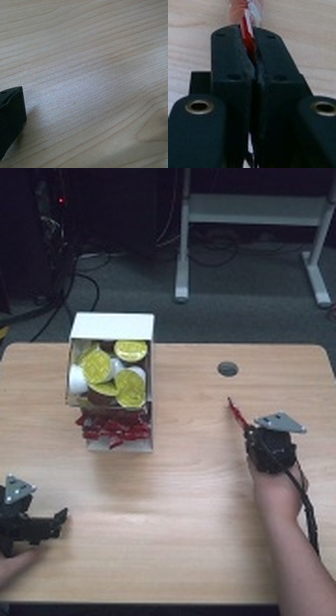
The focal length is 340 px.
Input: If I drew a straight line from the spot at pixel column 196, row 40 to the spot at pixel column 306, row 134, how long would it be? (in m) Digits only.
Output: 0.134
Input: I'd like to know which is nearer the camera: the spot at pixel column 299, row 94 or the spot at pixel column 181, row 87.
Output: spot at pixel column 299, row 94
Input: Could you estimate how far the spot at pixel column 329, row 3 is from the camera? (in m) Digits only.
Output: 0.220
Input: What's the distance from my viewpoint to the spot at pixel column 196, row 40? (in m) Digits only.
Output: 0.193
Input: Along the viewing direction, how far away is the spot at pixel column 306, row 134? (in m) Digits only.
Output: 0.071
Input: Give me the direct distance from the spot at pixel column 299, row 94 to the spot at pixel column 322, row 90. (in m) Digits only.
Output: 0.105
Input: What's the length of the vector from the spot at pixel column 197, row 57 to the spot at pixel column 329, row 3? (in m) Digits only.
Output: 0.095
